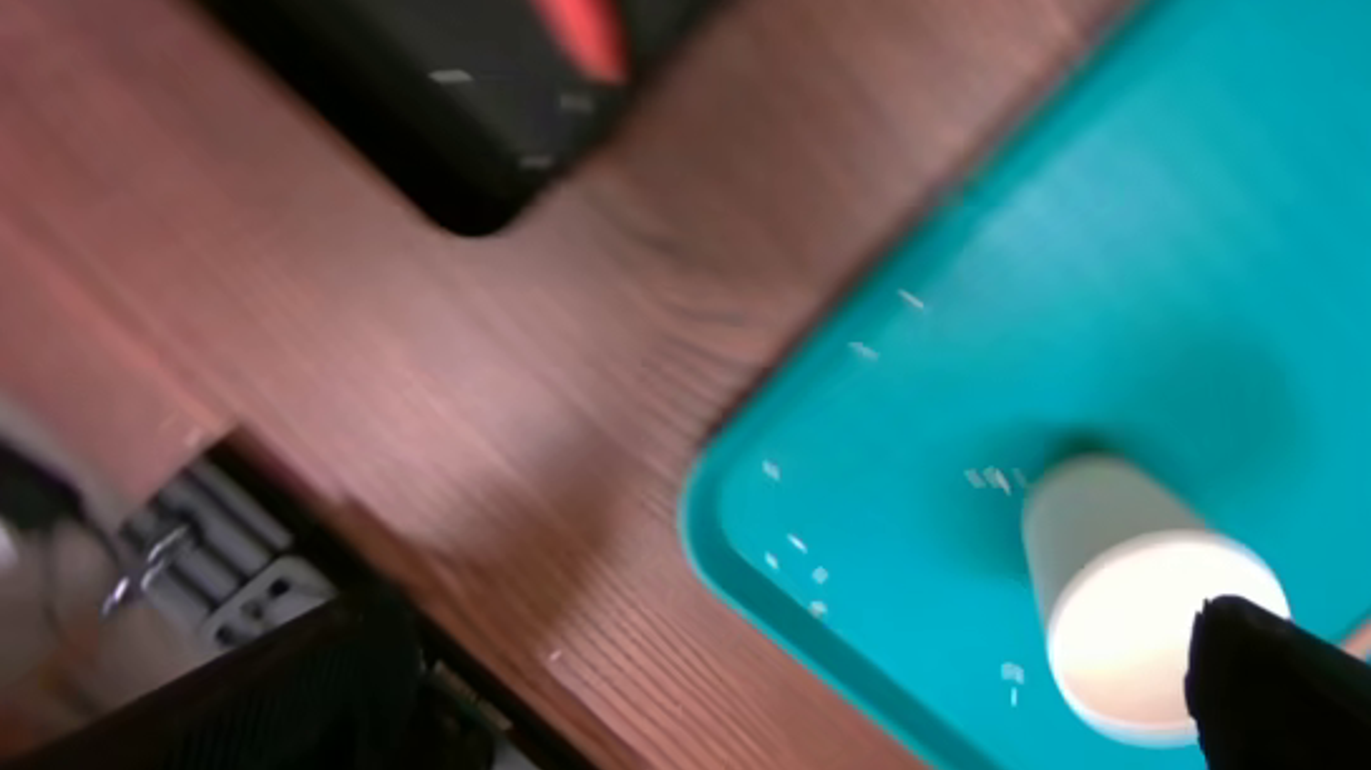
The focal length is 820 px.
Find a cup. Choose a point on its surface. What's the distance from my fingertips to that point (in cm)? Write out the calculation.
Where the fingertips would meet: at (796, 628), depth ~ 9.5 cm
Cup: at (1130, 562), depth ~ 25.6 cm
Ahead = object depth - fingertip depth = 25.6 - 9.5 = 16.1 cm
Right of the fingertips ~ 10.4 cm
Down from the fingertips ~ 3.6 cm
Distance = sqrt(ahead**2 + right**2 + down**2) = sqrt(16.1**2 + 10.4**2 + 3.6**2) = 19.5 cm
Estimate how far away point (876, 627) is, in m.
0.362
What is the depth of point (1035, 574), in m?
0.303
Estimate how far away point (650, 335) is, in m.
0.328
